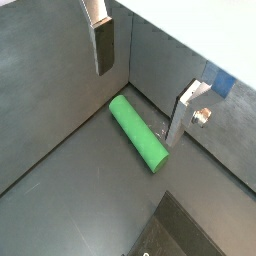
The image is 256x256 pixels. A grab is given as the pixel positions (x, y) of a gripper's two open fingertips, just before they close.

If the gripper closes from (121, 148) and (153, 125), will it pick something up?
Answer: Yes

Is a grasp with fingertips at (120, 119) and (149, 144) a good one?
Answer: No

